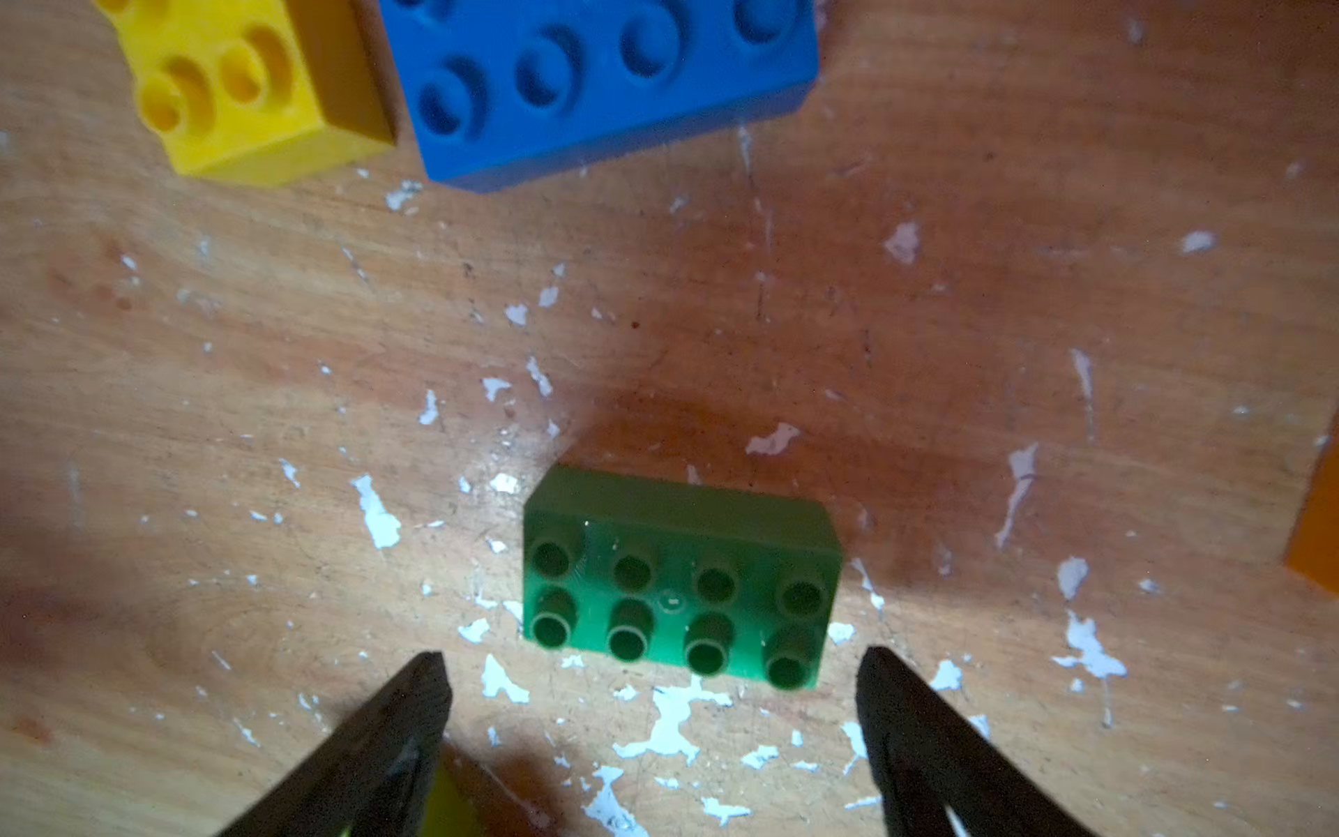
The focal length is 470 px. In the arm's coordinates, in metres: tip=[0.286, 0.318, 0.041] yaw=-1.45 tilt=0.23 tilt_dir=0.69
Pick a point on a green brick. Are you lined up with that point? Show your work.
Green brick: at (676, 573)
Where the gripper would land: (662, 662)
Offset right in the picture ≈ 0.002 m
Offset up in the picture ≈ 0.020 m
Picture right, in the arm's axes = (cos(yaw), sin(yaw)) = (cos(-1.45), sin(-1.45)) = (0.121, -0.993)
Picture up, in the arm's axes = (-sin(yaw), cos(yaw)) = (0.993, 0.121)
Move = offset right * picture right + offset up * picture up = 0.002 * (0.121, -0.993) + 0.020 * (0.993, 0.121) = (0.020, 0.000) m
Goal = tip + move = (0.286, 0.318) + (0.020, 0.000) = (0.306, 0.318) m
Distance to move = sqrt(0.020^2 + 0.000^2) = 0.02000 m
Lined up (within 0.02 m)? 0.02000 >= 0.02, so no
